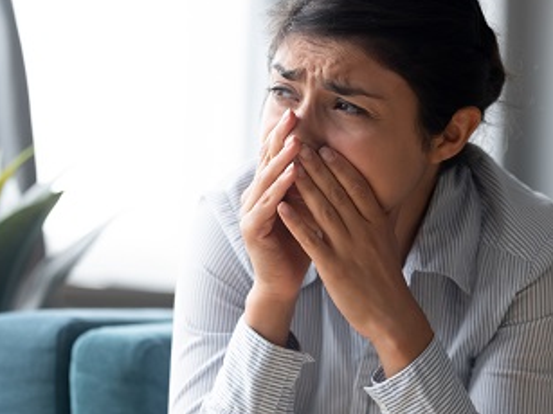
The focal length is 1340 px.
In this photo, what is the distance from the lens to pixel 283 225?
1384 mm

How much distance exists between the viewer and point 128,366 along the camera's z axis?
1578mm

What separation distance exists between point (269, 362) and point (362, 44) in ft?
1.09

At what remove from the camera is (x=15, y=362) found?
1.65 meters

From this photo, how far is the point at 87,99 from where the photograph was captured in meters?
3.19

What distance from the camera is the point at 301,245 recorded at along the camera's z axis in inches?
53.4

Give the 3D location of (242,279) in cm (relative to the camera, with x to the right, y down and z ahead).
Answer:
(-4, 8, 148)

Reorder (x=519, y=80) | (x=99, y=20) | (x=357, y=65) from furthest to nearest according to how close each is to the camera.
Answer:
(x=99, y=20)
(x=519, y=80)
(x=357, y=65)

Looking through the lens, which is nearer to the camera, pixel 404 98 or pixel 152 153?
pixel 404 98

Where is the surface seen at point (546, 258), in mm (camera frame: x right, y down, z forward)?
(293, 56, 1448)

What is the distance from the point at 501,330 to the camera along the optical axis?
145 centimetres

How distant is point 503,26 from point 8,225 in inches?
113

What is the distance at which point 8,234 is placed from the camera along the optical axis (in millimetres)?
1954

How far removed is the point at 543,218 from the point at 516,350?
16 centimetres

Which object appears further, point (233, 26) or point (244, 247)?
point (233, 26)

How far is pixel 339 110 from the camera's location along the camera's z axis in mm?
1353

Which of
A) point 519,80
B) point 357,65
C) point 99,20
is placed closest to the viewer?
point 357,65

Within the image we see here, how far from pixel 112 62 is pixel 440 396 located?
209 cm

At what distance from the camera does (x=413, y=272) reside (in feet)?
4.90

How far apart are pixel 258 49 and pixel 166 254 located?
0.70 metres

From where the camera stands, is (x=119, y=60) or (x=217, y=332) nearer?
(x=217, y=332)

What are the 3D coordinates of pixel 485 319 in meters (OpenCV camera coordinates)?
(0.23, 0.12, 1.45)

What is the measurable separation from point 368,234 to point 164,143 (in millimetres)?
2105
